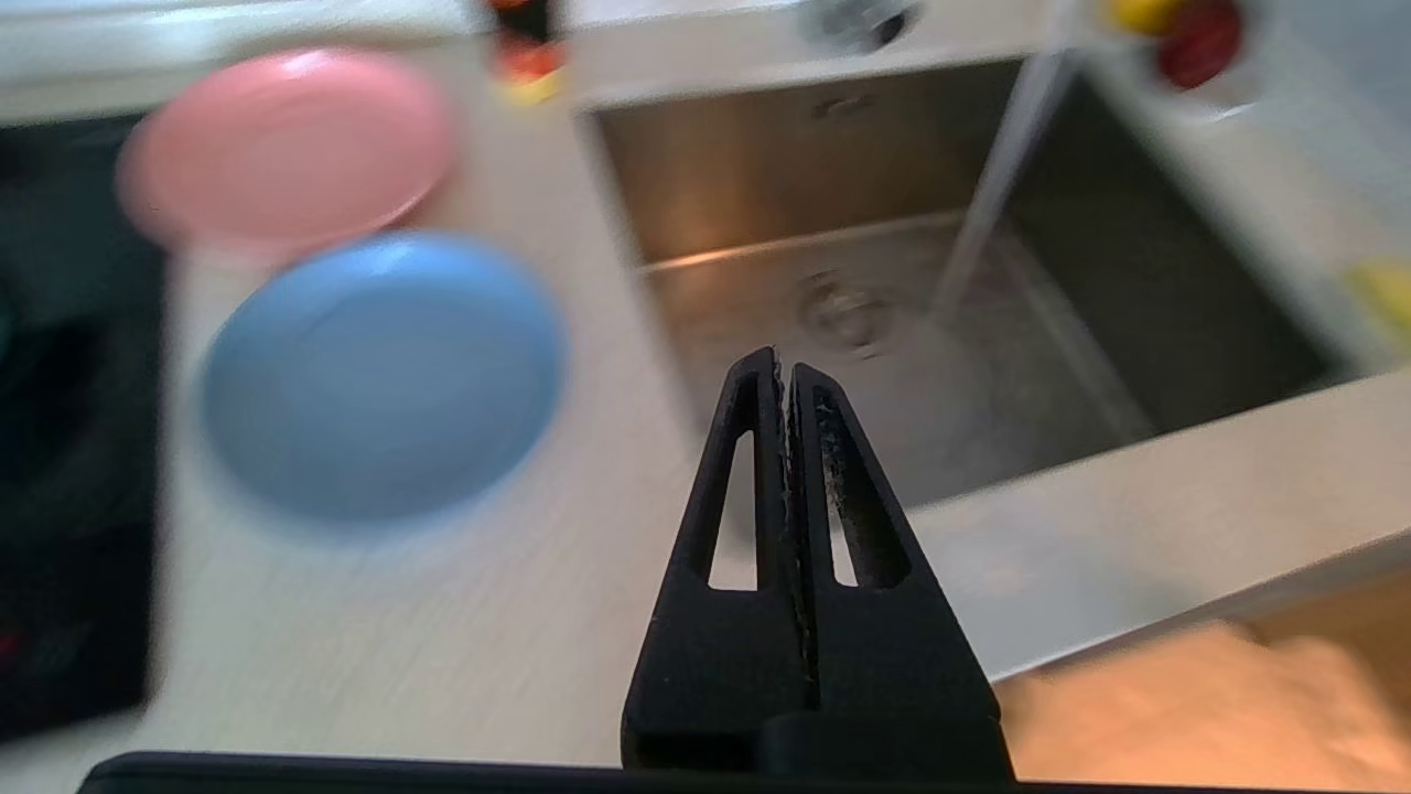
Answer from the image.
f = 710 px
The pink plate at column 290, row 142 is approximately 225 mm in width.
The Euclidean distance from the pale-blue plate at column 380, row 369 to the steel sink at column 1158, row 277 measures 663 mm.
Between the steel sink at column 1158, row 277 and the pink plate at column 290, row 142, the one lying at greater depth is the steel sink.
